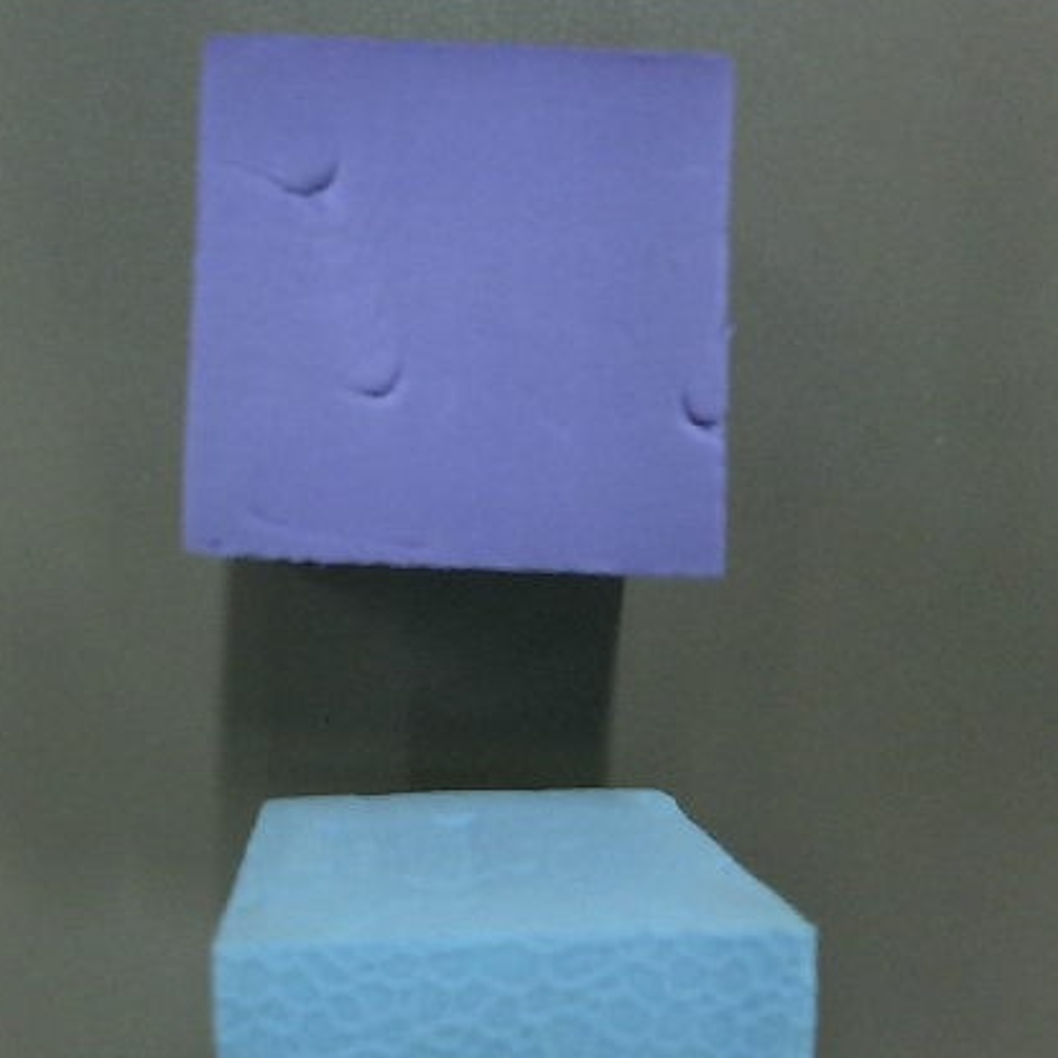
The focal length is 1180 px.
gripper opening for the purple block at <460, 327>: 6 centimetres.
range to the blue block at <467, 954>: 11 centimetres.
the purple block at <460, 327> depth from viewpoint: 13 centimetres.
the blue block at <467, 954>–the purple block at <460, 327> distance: 7 centimetres.
